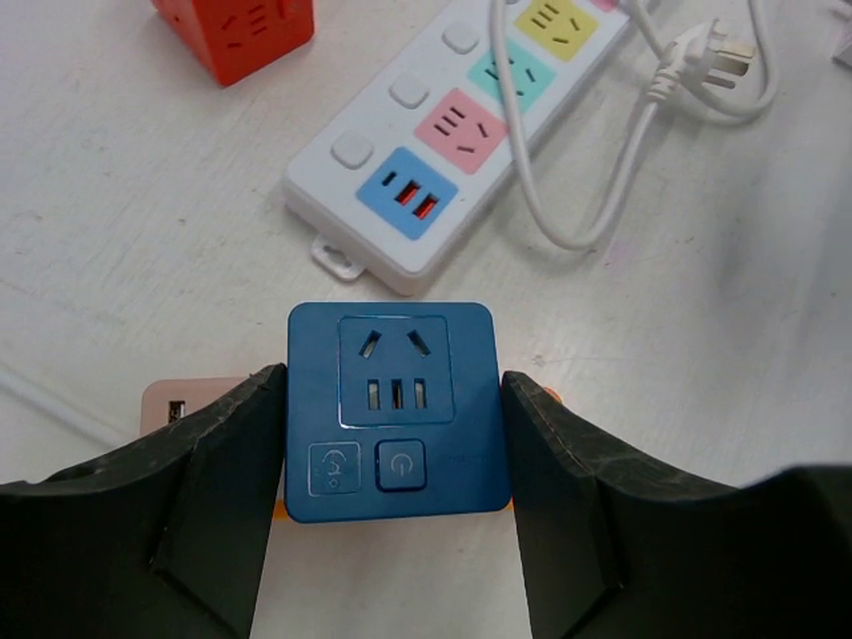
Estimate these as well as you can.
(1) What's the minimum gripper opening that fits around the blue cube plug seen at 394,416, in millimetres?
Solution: Maybe 57 millimetres.
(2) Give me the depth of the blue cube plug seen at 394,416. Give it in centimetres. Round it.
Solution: Around 14 centimetres.
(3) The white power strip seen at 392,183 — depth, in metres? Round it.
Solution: 0.23 metres, roughly.
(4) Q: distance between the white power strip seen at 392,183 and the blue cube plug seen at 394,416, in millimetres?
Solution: That's roughly 125 millimetres.
